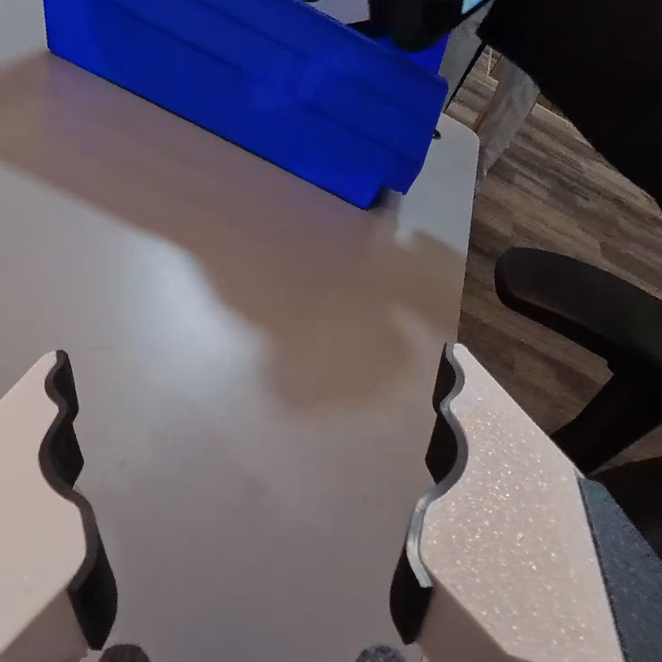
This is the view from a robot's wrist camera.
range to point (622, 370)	0.412 m
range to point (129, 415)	0.201 m
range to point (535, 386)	1.715 m
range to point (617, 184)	3.725 m
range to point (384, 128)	0.364 m
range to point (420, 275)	0.384 m
